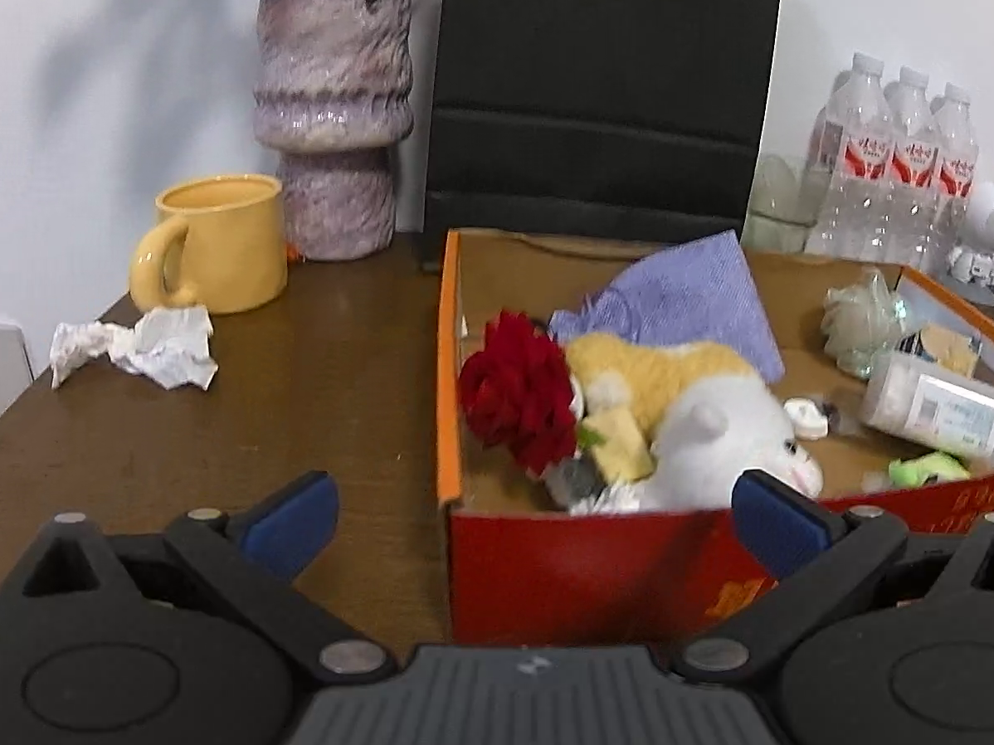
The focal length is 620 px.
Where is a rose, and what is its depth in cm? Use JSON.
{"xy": [514, 391], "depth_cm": 22.3}
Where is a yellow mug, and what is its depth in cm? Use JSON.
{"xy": [214, 252], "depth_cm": 37.0}
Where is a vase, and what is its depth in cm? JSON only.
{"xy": [333, 24], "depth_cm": 39.4}
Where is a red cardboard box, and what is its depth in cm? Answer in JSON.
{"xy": [537, 574], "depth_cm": 17.0}
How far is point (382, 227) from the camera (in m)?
0.51
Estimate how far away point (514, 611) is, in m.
0.18
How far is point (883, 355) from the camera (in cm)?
30.3
